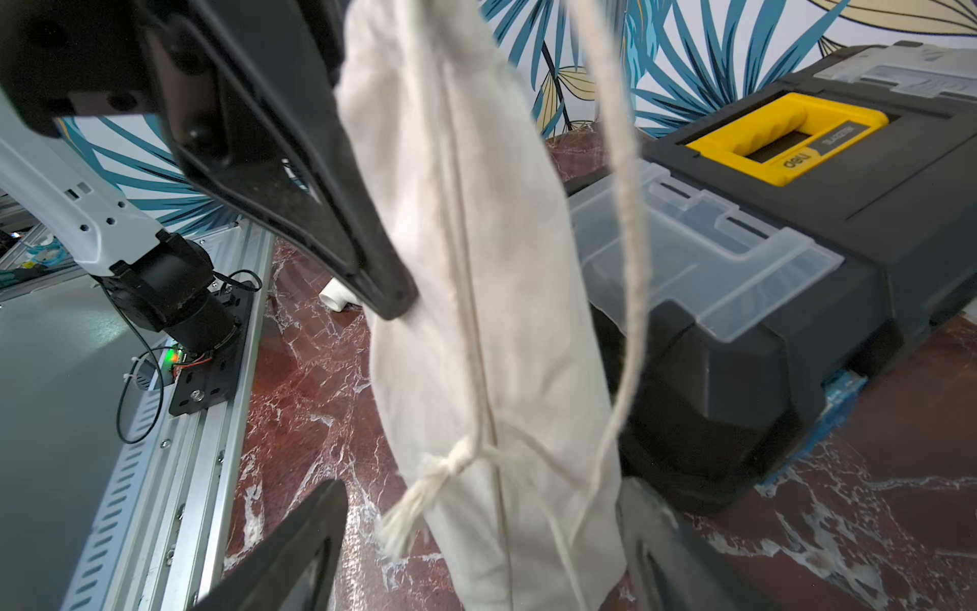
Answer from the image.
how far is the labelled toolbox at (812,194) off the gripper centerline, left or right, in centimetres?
Right 19.4cm
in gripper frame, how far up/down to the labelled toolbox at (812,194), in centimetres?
Up 5.0cm
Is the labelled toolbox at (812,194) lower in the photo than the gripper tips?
No
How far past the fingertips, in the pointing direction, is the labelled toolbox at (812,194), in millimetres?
Around 145mm
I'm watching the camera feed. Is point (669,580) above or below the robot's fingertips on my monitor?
Below
